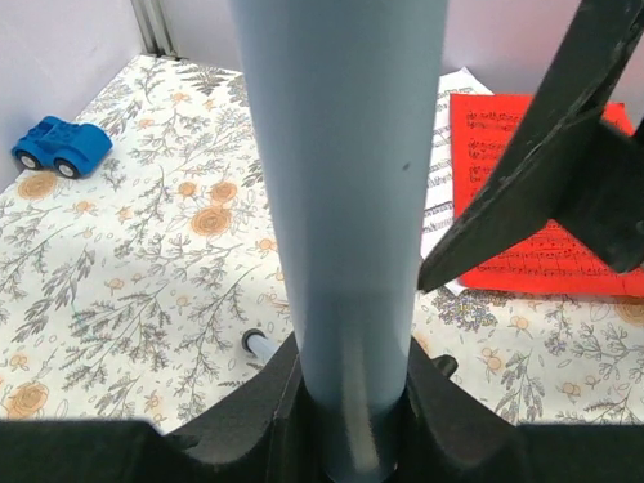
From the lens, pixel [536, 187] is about 19.7 centimeters away.
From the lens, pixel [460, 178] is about 57.2 centimeters away.
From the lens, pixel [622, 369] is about 42.5 centimeters away.
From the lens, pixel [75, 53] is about 68.6 centimeters away.
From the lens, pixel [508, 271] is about 48.7 centimeters away.
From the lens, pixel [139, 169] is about 62.0 centimeters away.
